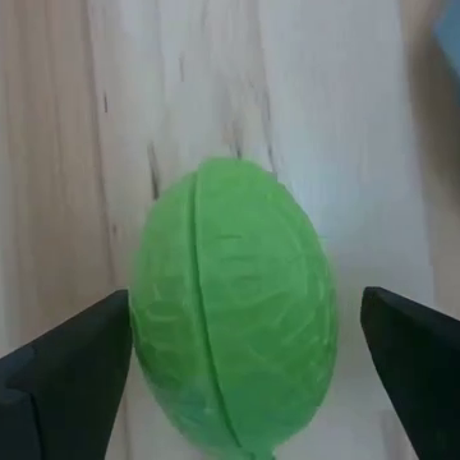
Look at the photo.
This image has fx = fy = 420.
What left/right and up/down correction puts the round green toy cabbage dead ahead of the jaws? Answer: 0.5 cm to the left, 1.3 cm up
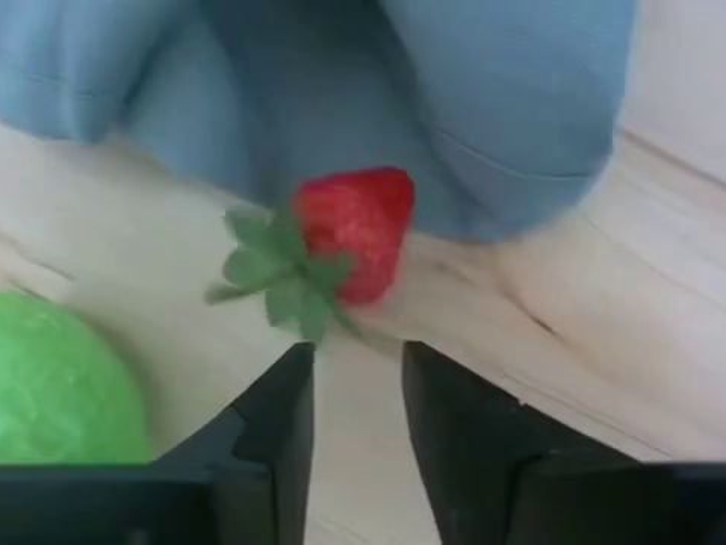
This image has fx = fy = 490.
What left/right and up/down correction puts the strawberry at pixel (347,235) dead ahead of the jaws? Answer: 0.3 cm to the left, 2.8 cm up
